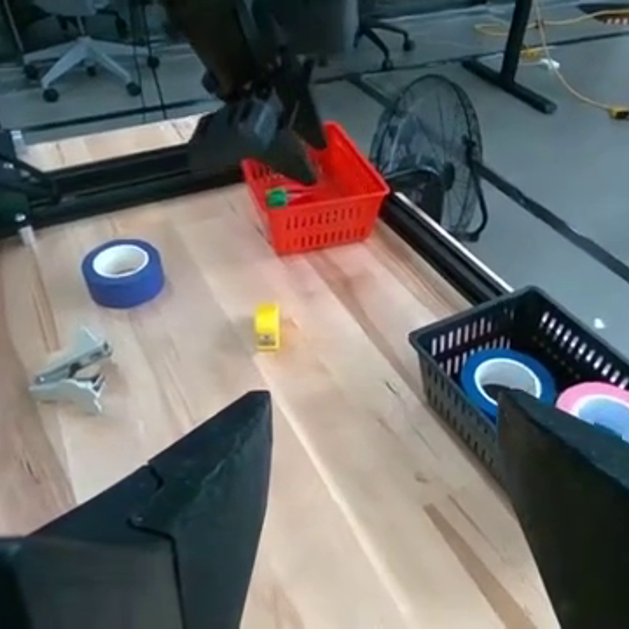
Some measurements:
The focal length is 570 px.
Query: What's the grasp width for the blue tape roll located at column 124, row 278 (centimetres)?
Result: 6.2
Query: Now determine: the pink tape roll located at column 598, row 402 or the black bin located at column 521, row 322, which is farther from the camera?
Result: black bin
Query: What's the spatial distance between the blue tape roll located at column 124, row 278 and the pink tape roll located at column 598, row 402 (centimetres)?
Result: 34.8
